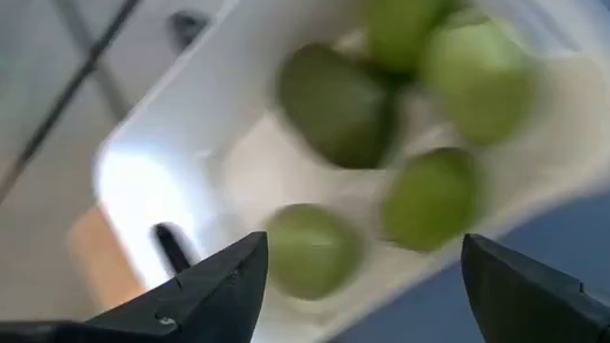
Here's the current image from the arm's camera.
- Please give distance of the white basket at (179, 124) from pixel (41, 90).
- 1598 millimeters
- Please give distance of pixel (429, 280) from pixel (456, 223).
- 66 millimeters
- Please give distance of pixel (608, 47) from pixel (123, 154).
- 242 millimeters
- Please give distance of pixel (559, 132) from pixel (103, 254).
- 366 millimeters
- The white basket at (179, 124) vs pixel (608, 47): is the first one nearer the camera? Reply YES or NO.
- NO
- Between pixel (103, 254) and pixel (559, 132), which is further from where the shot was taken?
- pixel (103, 254)
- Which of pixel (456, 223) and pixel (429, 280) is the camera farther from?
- pixel (429, 280)
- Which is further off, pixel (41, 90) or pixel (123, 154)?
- pixel (41, 90)
